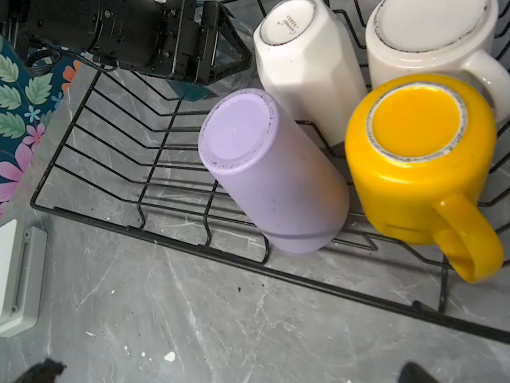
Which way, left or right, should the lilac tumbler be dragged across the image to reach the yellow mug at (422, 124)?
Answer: right
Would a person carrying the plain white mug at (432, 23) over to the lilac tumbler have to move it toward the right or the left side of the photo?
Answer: left
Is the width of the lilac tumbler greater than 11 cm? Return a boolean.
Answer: false
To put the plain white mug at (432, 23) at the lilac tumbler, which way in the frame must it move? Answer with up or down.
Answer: down
